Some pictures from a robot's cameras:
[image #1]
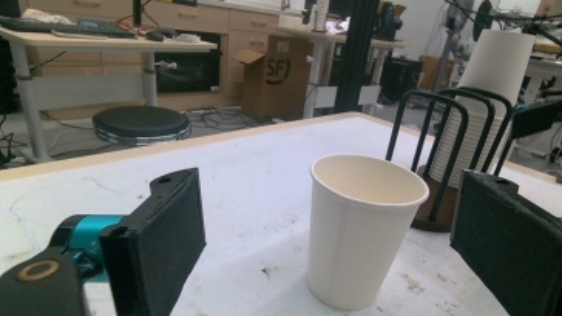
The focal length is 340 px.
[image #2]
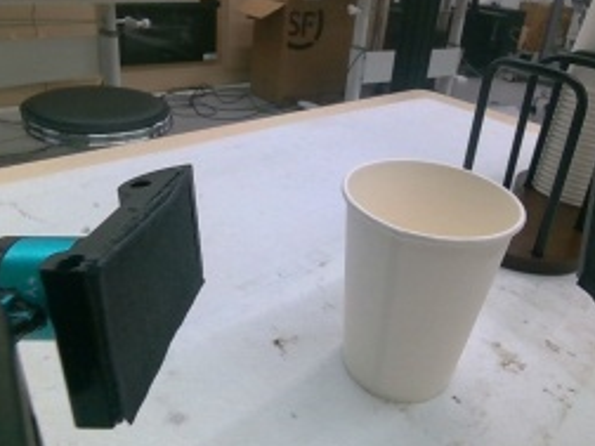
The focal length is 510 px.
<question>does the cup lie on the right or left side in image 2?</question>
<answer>right</answer>
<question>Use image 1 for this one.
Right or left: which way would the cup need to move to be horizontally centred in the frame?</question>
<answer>left</answer>
